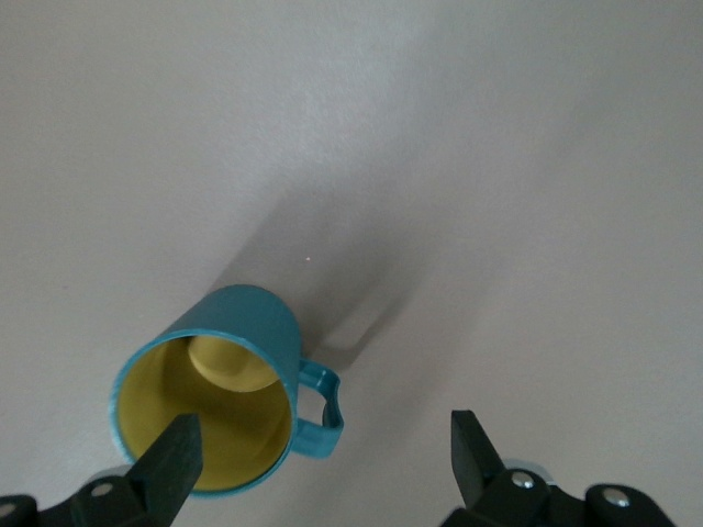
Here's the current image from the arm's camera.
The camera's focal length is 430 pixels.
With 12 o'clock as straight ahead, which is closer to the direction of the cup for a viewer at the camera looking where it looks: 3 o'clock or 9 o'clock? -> 9 o'clock
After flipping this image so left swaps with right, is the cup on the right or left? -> right
